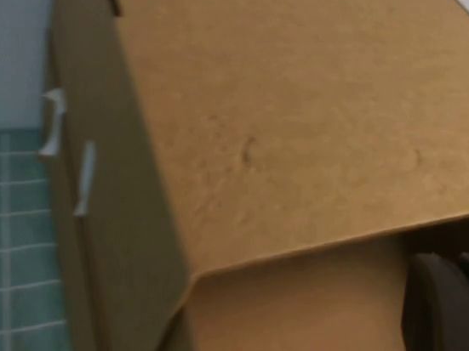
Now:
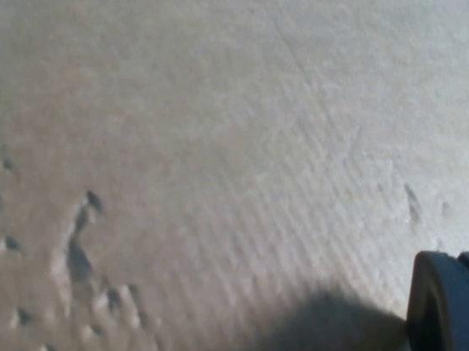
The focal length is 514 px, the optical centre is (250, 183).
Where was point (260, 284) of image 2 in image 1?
[295, 151]
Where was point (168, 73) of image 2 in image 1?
[262, 80]
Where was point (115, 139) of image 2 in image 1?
[239, 98]
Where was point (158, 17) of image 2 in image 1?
[260, 61]
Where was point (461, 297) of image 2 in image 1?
on the gripper
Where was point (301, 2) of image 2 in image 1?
[336, 57]
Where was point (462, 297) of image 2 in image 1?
on the gripper
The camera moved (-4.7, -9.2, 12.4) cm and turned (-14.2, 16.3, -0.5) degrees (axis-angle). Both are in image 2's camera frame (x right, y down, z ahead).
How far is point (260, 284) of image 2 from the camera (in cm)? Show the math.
Same point in image 1: (295, 151)
Lens distortion: small
With the camera's turn undone = (295, 151) rotated by (14.2, -16.3, 0.5) degrees = (146, 16)
Disparity in y = 16 - 284 = -268 px
Pixels from centre = 16 - 183 = -167 px
Depth = (focal length × move down - pixels from centre × move ahead) / disparity = (514 × (-9.2) - (-167) × 12.4) / (-268) = (-4728.8 - (-2070.8)) / (-268) = -2658 / (-268) = 9.9 cm
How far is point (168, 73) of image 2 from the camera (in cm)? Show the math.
Same point in image 1: (262, 80)
Lens distortion: small
With the camera's turn undone = (262, 80) rotated by (14.2, -16.3, 0.5) degrees = (108, -71)
Disparity in y = -71 - 73 = -144 px
Pixels from centre = -71 - 183 = -254 px
Depth = (focal length × move down - pixels from centre × move ahead) / disparity = (514 × (-9.2) - (-254) × 12.4) / (-144) = (-4728.8 - (-3149.6)) / (-144) = -1579.2 / (-144) = 11.0 cm
